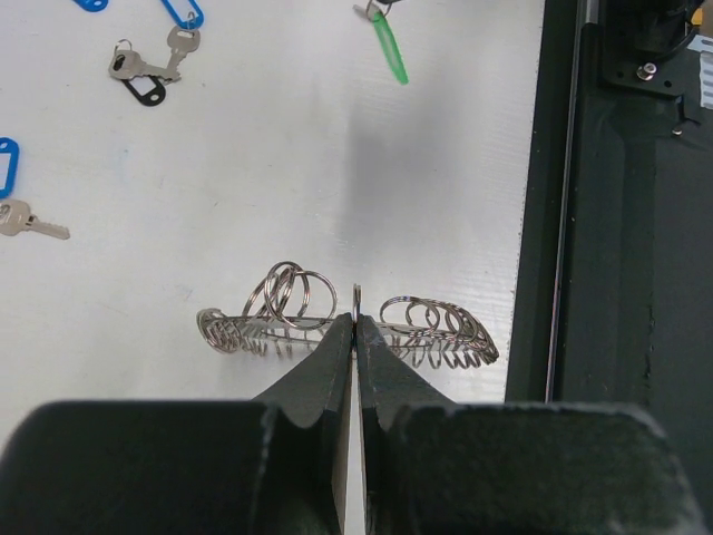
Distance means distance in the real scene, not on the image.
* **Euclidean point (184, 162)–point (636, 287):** 346 mm
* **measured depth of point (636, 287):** 319 mm
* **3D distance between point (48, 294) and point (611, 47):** 470 mm
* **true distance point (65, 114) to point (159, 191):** 96 mm
